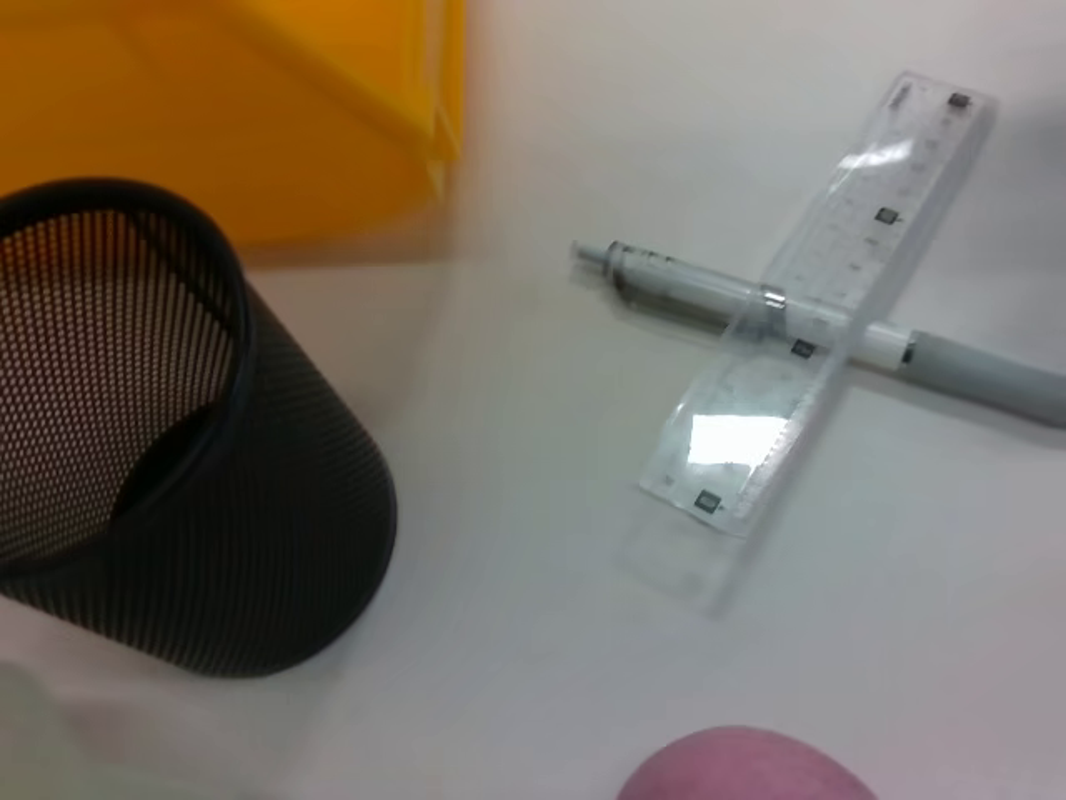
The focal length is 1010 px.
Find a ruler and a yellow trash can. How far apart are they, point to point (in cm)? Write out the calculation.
Ruler: pixel (735, 429), depth ≈ 25.4 cm
Yellow trash can: pixel (302, 117), depth ≈ 25.0 cm
Offset in the image plane ≈ 13.2 cm
Depth offset = 25.4 - 25.0 = 0.4 cm
Straight-line distance = sqrt(offset in the image plane^2 + depth offset^2) = sqrt(13.2^2 + 0.4^2) = 13.2 cm
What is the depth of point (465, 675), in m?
0.255
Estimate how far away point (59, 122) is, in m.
0.253
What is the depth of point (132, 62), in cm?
23.2
